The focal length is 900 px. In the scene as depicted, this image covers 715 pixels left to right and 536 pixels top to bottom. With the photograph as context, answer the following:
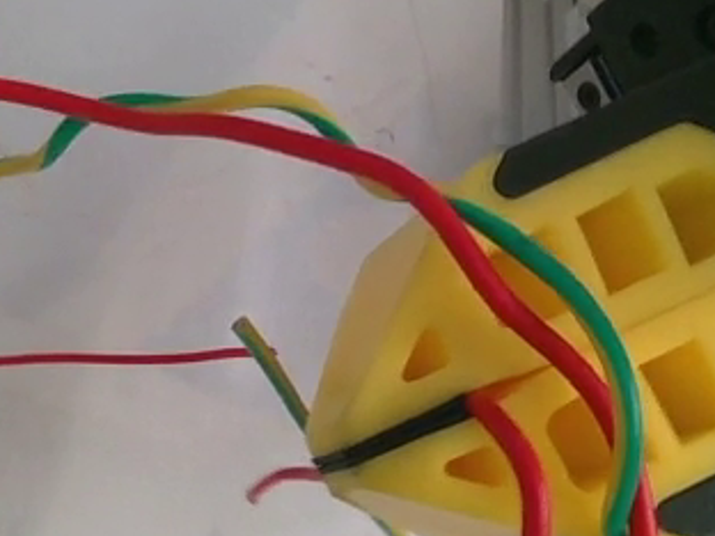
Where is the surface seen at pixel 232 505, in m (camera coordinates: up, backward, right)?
(-0.079, -0.298, -0.042)

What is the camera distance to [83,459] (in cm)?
27.4

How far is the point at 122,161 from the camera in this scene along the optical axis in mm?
336

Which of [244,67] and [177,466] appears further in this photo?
[244,67]

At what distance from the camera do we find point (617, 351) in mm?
97

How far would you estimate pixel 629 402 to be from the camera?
0.313 feet

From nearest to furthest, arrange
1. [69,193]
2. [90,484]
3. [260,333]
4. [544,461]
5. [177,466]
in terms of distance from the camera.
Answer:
1. [544,461]
2. [90,484]
3. [177,466]
4. [69,193]
5. [260,333]

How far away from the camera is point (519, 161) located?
0.108 meters

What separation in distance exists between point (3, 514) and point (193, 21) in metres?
0.230

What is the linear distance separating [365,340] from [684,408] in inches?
1.54

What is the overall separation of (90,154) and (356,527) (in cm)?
16.7

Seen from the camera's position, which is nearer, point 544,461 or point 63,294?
point 544,461

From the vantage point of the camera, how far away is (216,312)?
33.1 centimetres

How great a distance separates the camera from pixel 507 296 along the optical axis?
0.098 m

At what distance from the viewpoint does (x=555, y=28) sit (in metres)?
0.611

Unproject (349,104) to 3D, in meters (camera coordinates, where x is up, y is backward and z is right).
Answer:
(0.078, -0.435, -0.004)

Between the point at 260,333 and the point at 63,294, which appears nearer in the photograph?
the point at 63,294

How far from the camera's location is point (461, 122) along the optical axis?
0.488 meters

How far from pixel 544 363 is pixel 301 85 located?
1.092ft

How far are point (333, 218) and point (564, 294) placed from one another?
296 mm

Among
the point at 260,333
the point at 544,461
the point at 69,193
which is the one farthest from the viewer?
the point at 260,333

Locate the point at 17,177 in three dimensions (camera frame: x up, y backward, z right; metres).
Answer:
(0.031, -0.305, -0.116)
